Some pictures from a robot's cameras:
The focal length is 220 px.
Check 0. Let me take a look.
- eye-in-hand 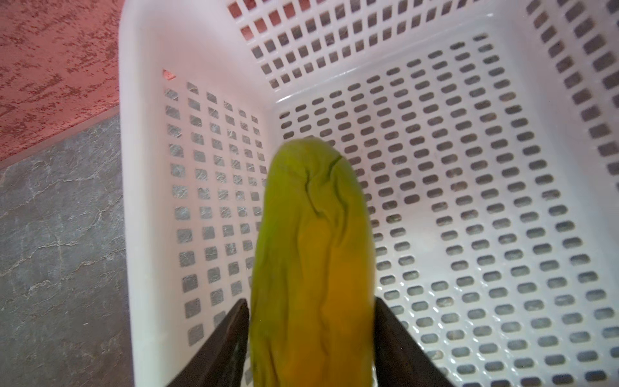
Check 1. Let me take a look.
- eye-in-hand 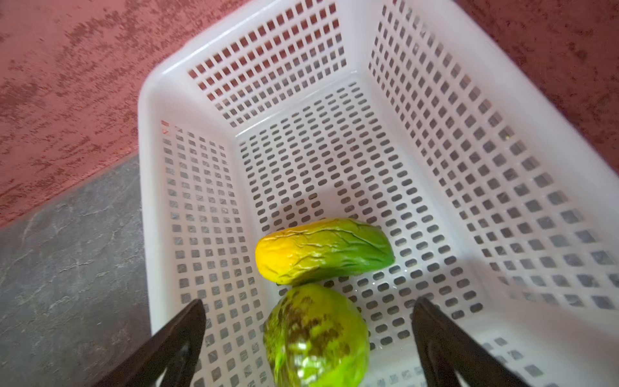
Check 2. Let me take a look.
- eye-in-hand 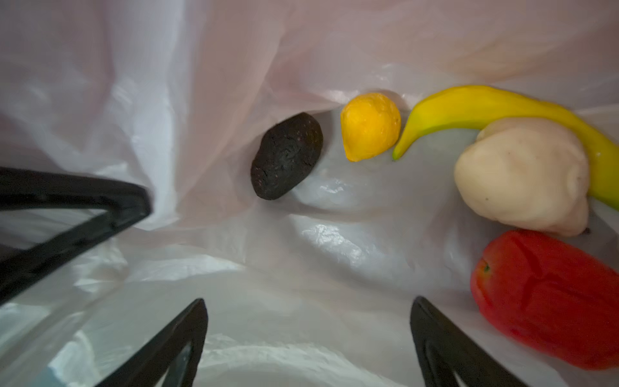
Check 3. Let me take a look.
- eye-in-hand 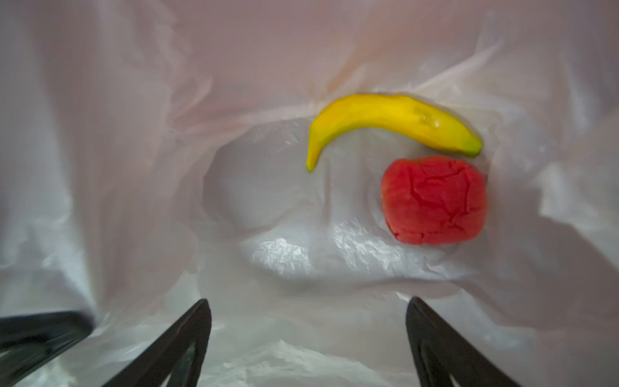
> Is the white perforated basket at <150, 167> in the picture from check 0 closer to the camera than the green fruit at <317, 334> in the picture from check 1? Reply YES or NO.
YES
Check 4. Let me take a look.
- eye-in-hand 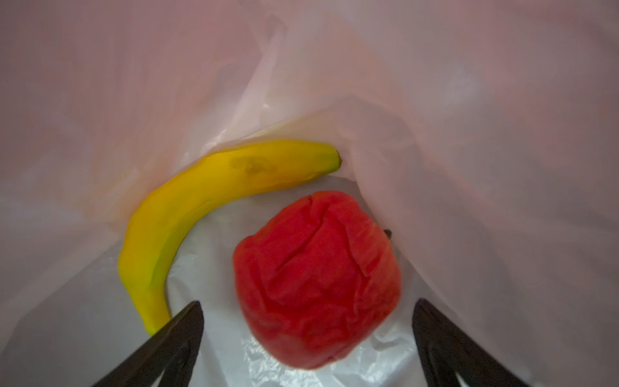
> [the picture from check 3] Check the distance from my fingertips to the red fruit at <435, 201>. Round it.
5 inches
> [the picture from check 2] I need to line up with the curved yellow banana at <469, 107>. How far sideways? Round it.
right: 5 inches
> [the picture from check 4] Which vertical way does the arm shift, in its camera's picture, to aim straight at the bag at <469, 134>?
up
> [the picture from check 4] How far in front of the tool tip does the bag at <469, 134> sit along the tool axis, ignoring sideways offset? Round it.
3 inches
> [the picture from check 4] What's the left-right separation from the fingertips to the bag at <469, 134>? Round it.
right: 4 inches
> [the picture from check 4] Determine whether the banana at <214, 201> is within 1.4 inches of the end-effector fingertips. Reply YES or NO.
NO
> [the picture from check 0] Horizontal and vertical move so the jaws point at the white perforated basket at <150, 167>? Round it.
left: 3 inches / up: 2 inches
